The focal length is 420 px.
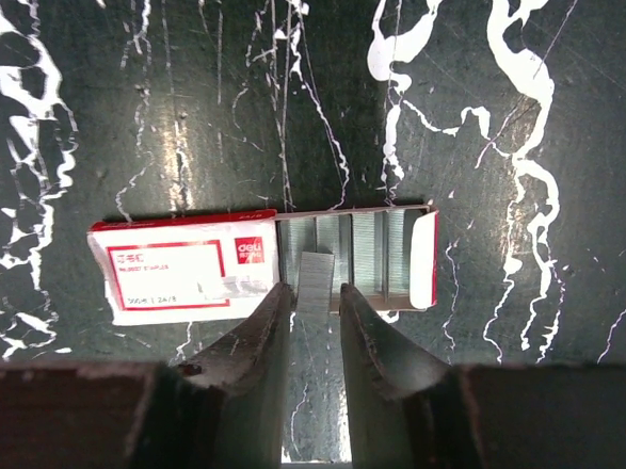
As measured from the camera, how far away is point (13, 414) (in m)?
0.03

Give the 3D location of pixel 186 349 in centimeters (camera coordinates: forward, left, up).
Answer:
(17.8, 5.4, -4.9)

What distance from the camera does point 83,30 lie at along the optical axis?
0.14 metres

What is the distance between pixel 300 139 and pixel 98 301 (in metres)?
0.11

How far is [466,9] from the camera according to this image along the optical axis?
13.5cm

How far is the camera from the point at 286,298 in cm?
14.0

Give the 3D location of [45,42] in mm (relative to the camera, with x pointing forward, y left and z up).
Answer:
(141, 89, 64)

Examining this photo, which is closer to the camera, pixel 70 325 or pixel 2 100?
pixel 2 100

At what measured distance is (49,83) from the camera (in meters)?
0.14

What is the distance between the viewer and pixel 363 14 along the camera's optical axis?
136mm

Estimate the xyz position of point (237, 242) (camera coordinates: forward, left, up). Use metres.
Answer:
(0.151, 0.027, -0.003)

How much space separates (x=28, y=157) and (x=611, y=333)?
24.2cm

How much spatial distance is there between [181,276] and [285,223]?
43 mm

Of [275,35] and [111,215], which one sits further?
[111,215]

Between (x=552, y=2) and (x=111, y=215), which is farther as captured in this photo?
(x=111, y=215)

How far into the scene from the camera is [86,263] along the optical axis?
0.17 metres

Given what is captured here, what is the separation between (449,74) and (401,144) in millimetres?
28

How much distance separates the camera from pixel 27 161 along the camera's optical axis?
15.4 cm

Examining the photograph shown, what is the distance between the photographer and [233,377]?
0.07 metres

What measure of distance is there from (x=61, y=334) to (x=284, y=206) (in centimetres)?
11.1

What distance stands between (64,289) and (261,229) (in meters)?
0.09
